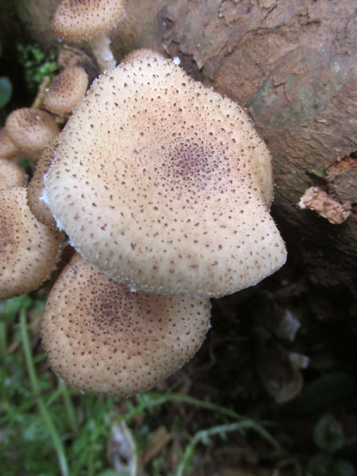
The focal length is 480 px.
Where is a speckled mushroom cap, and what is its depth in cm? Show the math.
Position in the image: (166, 185)
Edge pixels: (88, 94), (252, 284)
Apparent size = sqrt((252 - 88)^2 + (284 - 94)^2) = 251 px
True size: about 8.0 cm
Distance from the camera = focal length * true size / apparent size = 480 * 8.0 / 251 = 15.3 cm
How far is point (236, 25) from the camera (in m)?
0.180
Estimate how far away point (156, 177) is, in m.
0.154
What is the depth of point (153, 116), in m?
0.162
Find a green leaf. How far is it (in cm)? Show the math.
Position in the image: (329, 434)
Edge pixels: (325, 414), (331, 452)
Apparent size = sqrt((331 - 325)^2 + (452 - 414)^2) = 38 px
True size: about 2.0 cm
Distance from the camera = focal length * true size / apparent size = 480 * 2.0 / 38 = 25.3 cm
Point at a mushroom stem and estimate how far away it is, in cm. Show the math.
Position in the image: (103, 51)
Edge pixels: (97, 34), (108, 69)
Apparent size = sqrt((108 - 97)^2 + (69 - 34)^2) = 37 px
True size: about 1.6 cm
Distance from the camera = focal length * true size / apparent size = 480 * 1.6 / 37 = 20.8 cm
